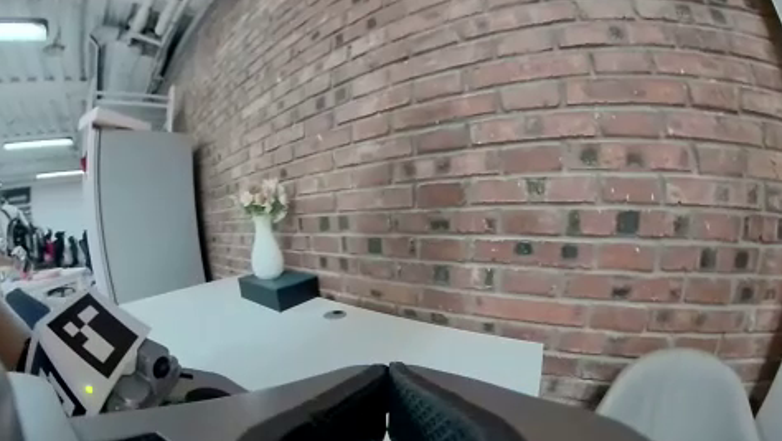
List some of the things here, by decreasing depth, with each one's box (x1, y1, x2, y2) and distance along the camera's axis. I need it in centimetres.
1. white vase: [251, 215, 284, 279], 76.1 cm
2. dark teal box: [239, 271, 320, 312], 68.2 cm

